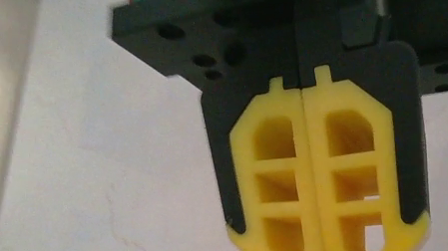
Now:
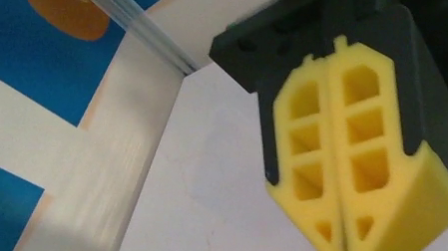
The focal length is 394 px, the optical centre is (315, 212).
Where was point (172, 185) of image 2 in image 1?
[52, 135]
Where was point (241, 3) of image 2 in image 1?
out of view
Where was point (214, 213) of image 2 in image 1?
[110, 165]
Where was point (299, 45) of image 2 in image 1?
moved
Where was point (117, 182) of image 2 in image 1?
out of view
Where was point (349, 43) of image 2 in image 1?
moved
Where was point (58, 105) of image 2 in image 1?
out of view
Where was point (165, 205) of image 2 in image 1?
[48, 159]
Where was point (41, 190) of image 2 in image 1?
out of view
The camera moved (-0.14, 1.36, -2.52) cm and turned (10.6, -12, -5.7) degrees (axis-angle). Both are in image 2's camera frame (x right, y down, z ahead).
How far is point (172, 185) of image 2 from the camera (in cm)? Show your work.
In image 1: (52, 135)
Lens distortion: small
Corrected for the turn = (52, 135) rotated by (-10.6, 12, 5.7) degrees = (166, 194)
Shift in y = 194 − 185 = 9 px, too small to triangulate
Estimated depth ≈ 64.2 cm
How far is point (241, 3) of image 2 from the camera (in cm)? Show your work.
In image 1: out of view, so can't triangulate
Estimated depth ≈ 73.3 cm
